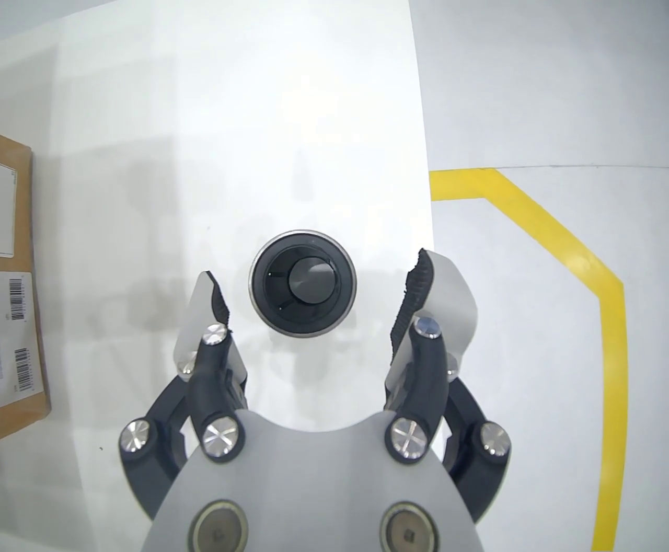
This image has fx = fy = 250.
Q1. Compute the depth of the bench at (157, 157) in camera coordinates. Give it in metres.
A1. Depth: 0.194 metres.

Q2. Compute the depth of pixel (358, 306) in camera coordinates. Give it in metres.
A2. Depth: 0.182 metres.

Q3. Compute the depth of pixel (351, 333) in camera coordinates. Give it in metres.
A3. Depth: 0.182 metres.

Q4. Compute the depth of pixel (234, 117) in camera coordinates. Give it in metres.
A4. Depth: 0.191 metres.

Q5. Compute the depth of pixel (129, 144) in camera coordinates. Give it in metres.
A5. Depth: 0.196 metres.

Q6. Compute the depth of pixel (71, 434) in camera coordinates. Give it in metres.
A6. Depth: 0.191 metres.

